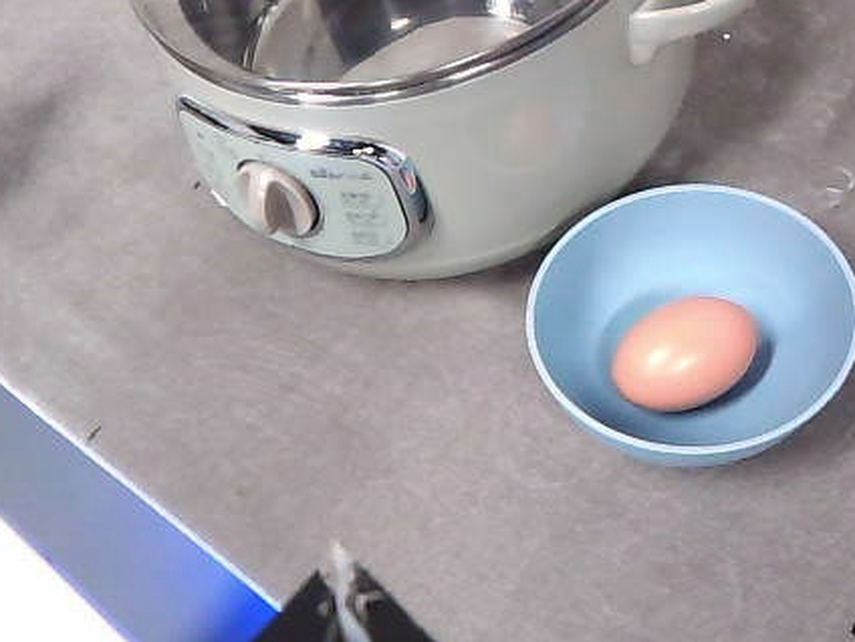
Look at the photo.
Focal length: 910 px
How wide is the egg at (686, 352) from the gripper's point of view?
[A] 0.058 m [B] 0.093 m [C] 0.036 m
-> A
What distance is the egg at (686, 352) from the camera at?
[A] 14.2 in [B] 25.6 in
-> A
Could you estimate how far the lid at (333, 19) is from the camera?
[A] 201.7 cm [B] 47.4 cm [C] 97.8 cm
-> B
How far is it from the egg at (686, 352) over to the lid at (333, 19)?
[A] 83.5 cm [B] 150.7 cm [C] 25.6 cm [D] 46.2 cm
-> C
